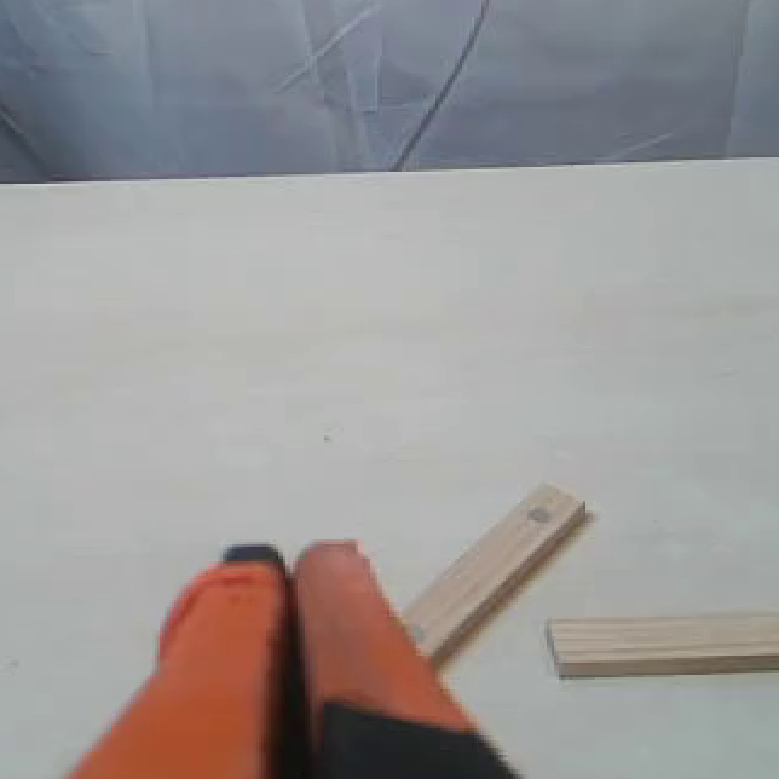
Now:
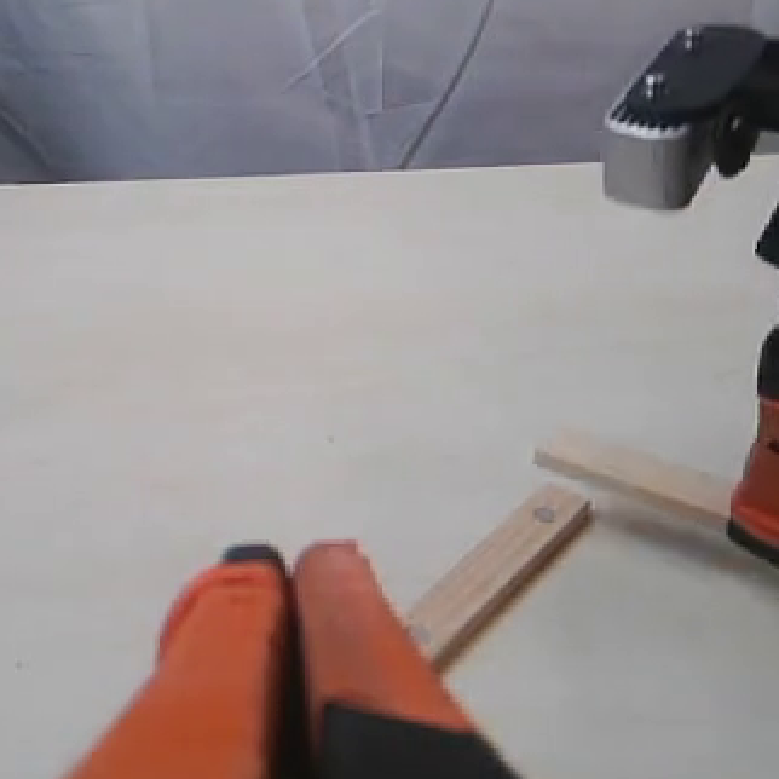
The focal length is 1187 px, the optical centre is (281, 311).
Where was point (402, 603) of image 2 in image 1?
[400, 603]
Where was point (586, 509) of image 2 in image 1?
[582, 510]
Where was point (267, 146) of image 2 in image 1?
[265, 145]
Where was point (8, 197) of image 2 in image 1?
[5, 196]
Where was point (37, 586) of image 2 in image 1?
[33, 586]
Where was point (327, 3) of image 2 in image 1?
[325, 2]
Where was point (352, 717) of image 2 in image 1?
on the gripper
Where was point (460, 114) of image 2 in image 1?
[458, 113]
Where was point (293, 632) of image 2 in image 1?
on the gripper
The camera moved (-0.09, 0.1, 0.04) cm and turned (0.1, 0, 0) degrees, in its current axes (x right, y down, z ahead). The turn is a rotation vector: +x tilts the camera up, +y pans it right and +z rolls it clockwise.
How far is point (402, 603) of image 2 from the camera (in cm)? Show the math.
Same point in image 1: (400, 603)
Lens distortion: small
Corrected for the turn = (400, 603) rotated by (-0.1, 0, 0) degrees = (400, 605)
Shift in x = 400 - 402 = -2 px, too small to triangulate
Estimated depth ≈ 39.4 cm
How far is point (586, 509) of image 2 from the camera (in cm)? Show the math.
Same point in image 1: (582, 510)
Lens distortion: small
Corrected for the turn = (582, 510) rotated by (-0.1, 0, 0) degrees = (582, 512)
Shift in x = 582 - 586 = -4 px, too small to triangulate
Estimated depth ≈ 43.1 cm
